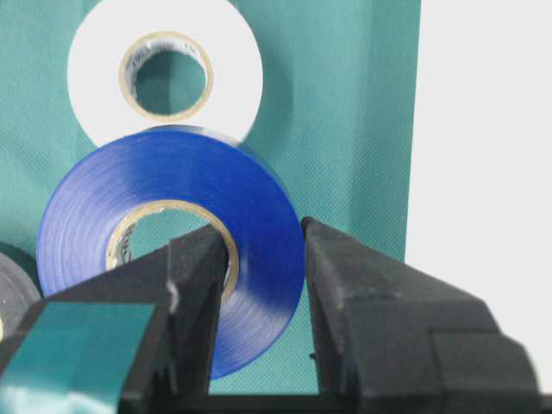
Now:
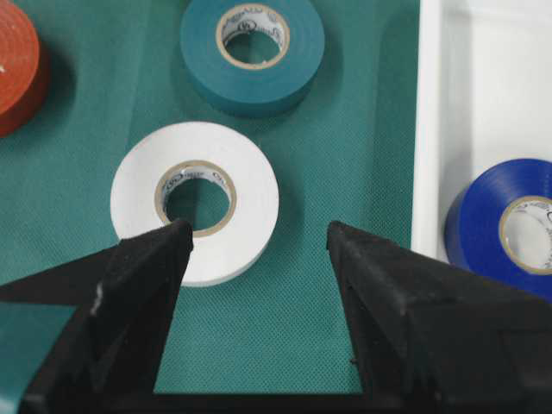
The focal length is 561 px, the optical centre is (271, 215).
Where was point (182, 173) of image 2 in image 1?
[149, 47]
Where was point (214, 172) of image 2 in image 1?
[185, 43]
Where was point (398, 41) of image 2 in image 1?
out of view
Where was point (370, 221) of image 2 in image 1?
[368, 92]
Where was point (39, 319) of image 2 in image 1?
on the gripper
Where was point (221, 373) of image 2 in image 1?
hidden
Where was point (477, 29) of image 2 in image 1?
out of view
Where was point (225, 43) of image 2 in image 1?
out of view
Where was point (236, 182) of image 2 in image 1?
[212, 55]
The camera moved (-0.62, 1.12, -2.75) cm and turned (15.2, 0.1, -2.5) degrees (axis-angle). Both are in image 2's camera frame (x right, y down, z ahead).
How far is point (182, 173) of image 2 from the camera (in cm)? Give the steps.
Same point in image 1: (149, 47)
Lens distortion: small
With the camera's turn undone = (149, 47) rotated by (-15.2, -0.1, 2.5) degrees = (157, 196)
Disparity in x = 157 - 182 = -25 px
Pixels from centre = 157 - 271 = -114 px
Depth = (focal length * move right - pixels from centre * move ahead) / disparity = (561 * (-0.62) - (-114) * (-2.75)) / (-25) = (-347.82 - 313.5) / (-25) = -661.32 / (-25) = 26.5 cm
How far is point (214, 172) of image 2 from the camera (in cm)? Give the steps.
Same point in image 1: (185, 43)
Lens distortion: small
With the camera's turn undone = (185, 43) rotated by (-15.2, -0.1, 2.5) degrees = (192, 193)
Disparity in x = 192 - 214 = -22 px
Pixels from centre = 192 - 271 = -79 px
Depth = (focal length * move right - pixels from centre * move ahead) / disparity = (561 * (-0.62) - (-79) * (-2.75)) / (-22) = (-347.82 - 217.25) / (-22) = -565.07 / (-22) = 25.7 cm
